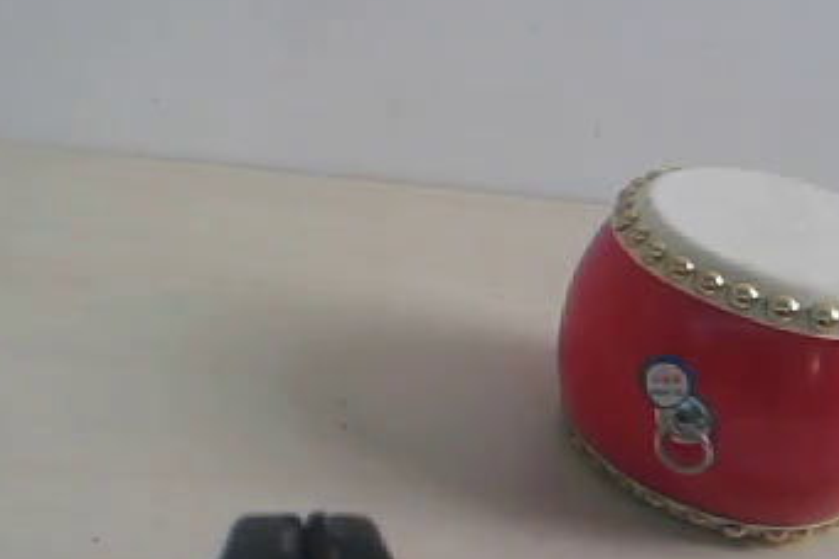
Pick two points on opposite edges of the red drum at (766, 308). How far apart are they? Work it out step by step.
True size ≈ 15.0 cm
Opposite edges: (684, 516), (814, 189)
Size in pixels = sqrt((814 - 684)^2 + (516 - 189)^2) = 352 px
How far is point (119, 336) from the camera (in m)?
0.560
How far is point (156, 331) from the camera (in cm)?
56.9
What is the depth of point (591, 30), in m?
0.696
